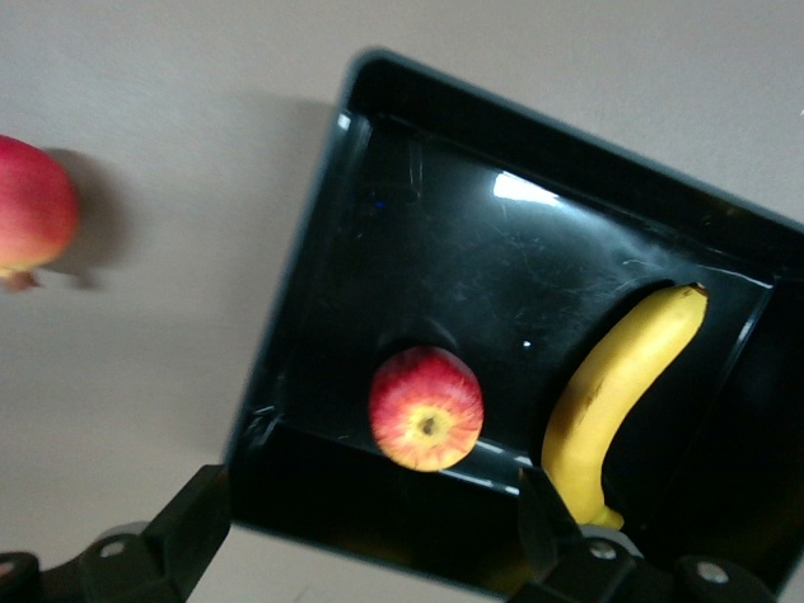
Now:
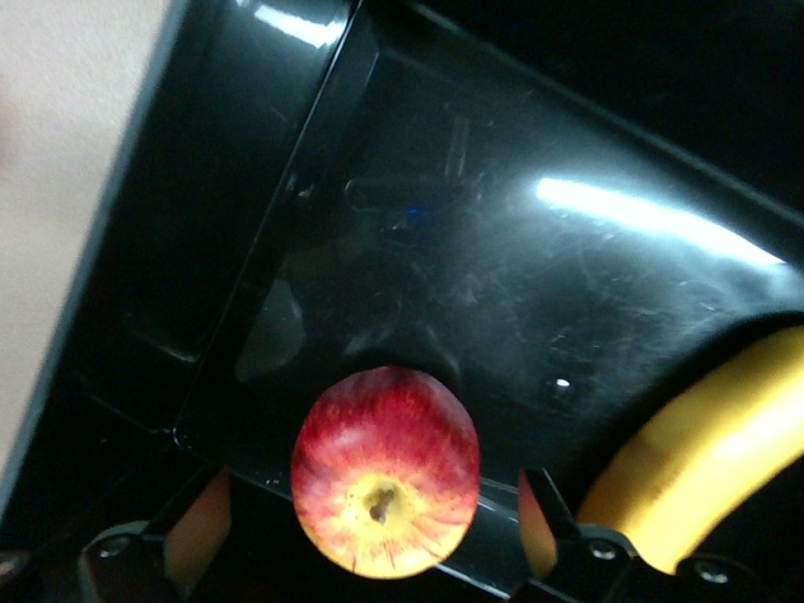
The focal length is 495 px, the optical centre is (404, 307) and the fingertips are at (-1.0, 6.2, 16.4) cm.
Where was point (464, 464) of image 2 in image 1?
[474, 394]
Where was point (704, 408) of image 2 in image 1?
[612, 347]
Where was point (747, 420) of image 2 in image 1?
[636, 350]
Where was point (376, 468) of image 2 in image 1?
[423, 403]
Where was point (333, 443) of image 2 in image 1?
[397, 392]
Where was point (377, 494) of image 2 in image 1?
[424, 420]
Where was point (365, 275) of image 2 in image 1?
[392, 291]
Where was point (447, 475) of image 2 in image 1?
[464, 401]
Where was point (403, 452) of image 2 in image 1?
[438, 391]
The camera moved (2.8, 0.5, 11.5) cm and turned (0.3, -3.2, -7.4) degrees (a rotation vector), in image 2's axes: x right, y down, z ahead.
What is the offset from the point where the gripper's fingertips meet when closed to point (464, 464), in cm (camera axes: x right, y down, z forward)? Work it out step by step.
In image 1: (474, 394)
Lens distortion: small
Corrected for the turn = (474, 394) rotated by (-0.3, 3.2, 7.4) degrees = (490, 408)
Shift in y = 408 - 464 = -56 px
Pixels from centre = 408 - 307 = 101 px
Depth = (focal length × move down - pixels from centre × move ahead) / shift = (495 × 0.5 - 101 × 11.5) / (-56) = (247.5 - 1161.5) / (-56) = -914 / (-56) = 16.3 cm
Right of the camera = (x - centre x) × depth / focal length = (464 - 404) × 16.3 / 495 = 2.0 cm
Down from the camera = (y - centre y) × depth / focal length = (464 - 307) × 16.3 / 495 = 5.2 cm
Offset = (right, down, depth) - fingertips = (2.0, 5.2, 16.3) - (-1.0, 6.2, 16.4) = (3.0, -1.0, -0.1) cm
Between the fingers? maybe
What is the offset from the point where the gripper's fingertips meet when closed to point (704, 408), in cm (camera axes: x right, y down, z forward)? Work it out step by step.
In image 1: (612, 347)
Lens distortion: small
Corrected for the turn = (612, 347) rotated by (-0.3, 3.2, 7.4) degrees = (638, 380)
Shift in x = 638 - 704 = -66 px
Pixels from centre = 638 - 404 = 234 px
Depth = (focal length × move right - pixels from centre × move ahead) / shift = (495 × 2.8 - 234 × 11.5) / (-66) = (1386 - 2691) / (-66) = -1305 / (-66) = 19.8 cm
Right of the camera ≈ 12.2 cm
Down from the camera ≈ 4.1 cm
Offset = (right, down, depth) - fingertips = (12.2, 4.1, 19.8) - (-1.0, 6.2, 16.4) = (13.2, -2.1, 3.4) cm
Between the fingers? no
